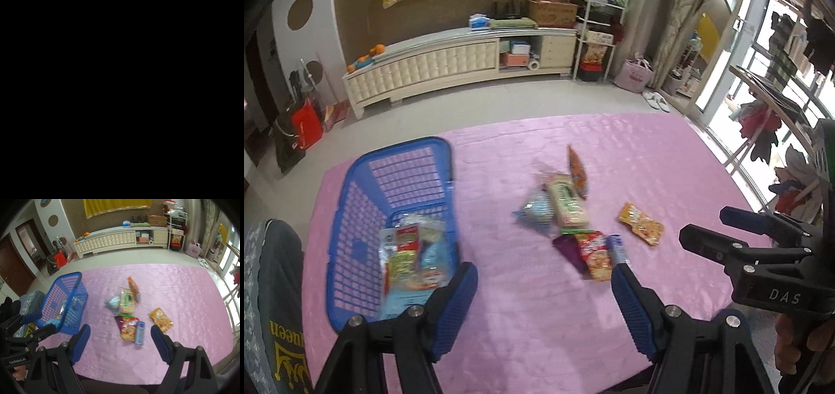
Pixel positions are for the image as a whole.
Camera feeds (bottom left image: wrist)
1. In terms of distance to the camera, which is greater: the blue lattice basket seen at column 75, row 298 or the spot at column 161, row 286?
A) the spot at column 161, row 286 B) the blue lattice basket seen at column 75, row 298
A
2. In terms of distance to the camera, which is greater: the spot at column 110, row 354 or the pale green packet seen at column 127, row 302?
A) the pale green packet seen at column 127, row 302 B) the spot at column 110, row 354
A
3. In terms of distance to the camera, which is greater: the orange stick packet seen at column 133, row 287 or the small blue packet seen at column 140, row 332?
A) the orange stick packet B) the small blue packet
A
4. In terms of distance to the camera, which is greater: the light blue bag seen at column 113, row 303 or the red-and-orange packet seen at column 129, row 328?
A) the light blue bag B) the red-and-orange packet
A
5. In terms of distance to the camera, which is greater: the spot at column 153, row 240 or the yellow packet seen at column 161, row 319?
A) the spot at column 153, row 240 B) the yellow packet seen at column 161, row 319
A
